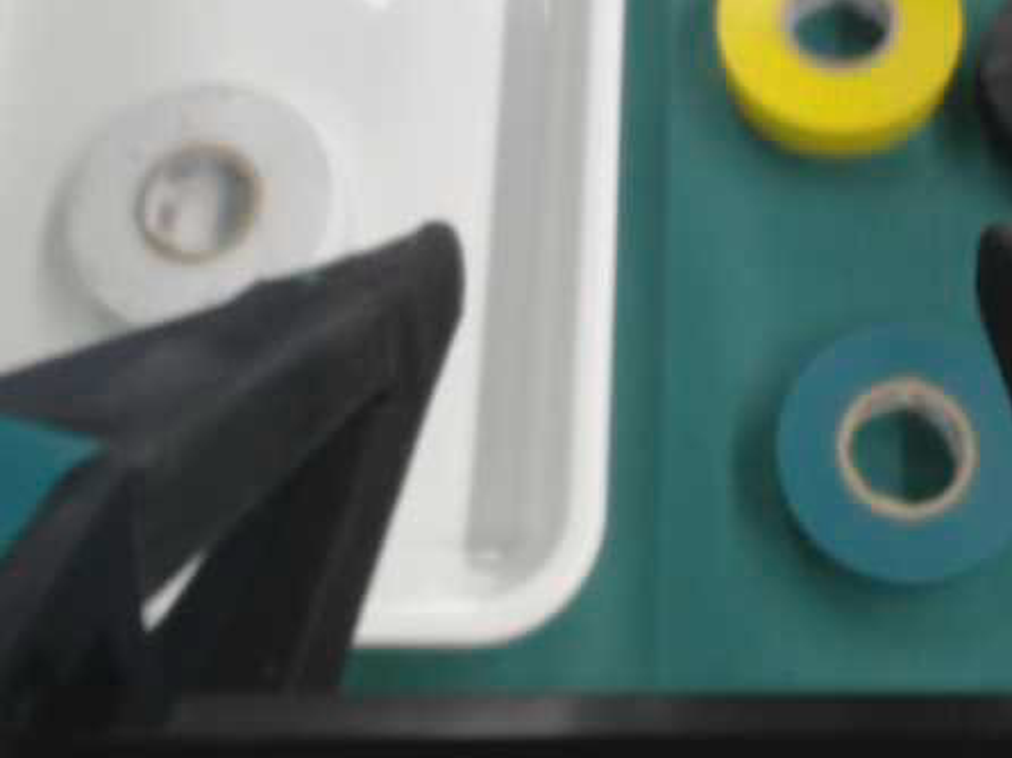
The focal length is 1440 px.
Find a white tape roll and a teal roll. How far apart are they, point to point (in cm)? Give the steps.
White tape roll: at (205, 196), depth ≈ 42.5 cm
Teal roll: at (920, 371), depth ≈ 39.9 cm
Offset in the image plane ≈ 21.2 cm
Depth offset = 42.5 - 39.9 = 2.6 cm
Distance = √(offset in the image plane² + depth offset²) = √(21.2² + 2.6²) = 21.4 cm
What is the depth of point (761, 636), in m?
0.391
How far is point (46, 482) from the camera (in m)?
0.091
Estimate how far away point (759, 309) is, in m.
0.425
